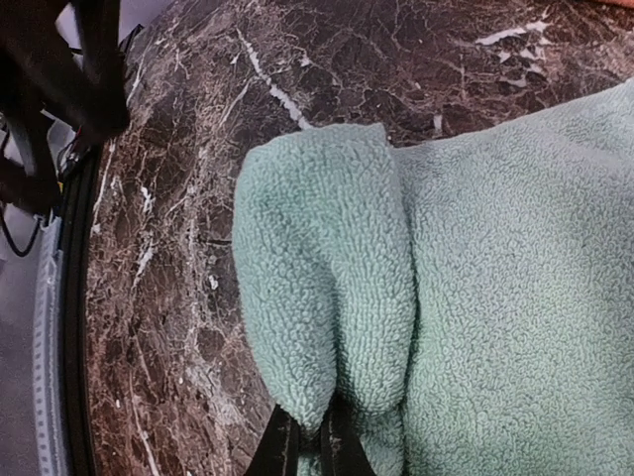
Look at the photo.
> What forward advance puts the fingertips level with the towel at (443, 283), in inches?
approx. 0.4 in
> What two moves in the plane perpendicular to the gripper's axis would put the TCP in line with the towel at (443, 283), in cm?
right by 3.6 cm, then up by 3.9 cm
